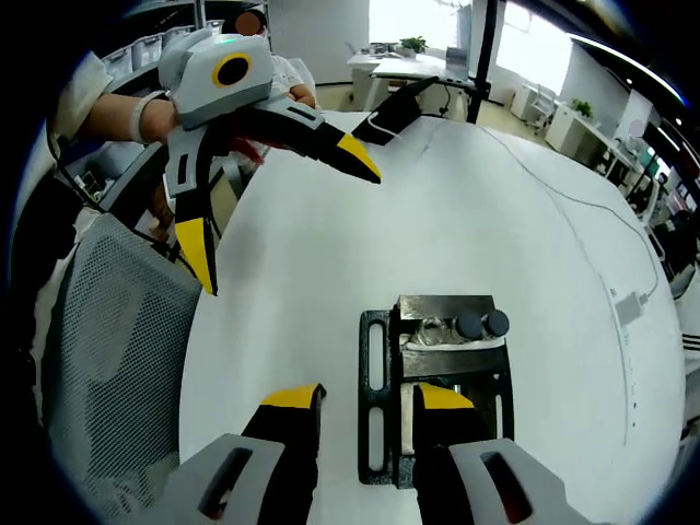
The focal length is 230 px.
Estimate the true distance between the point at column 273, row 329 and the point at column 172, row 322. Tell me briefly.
Looks like 13.4 centimetres.
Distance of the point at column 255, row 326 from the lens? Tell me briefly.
It's about 20.1 centimetres away.
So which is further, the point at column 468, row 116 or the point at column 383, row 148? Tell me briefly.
The point at column 468, row 116 is further.
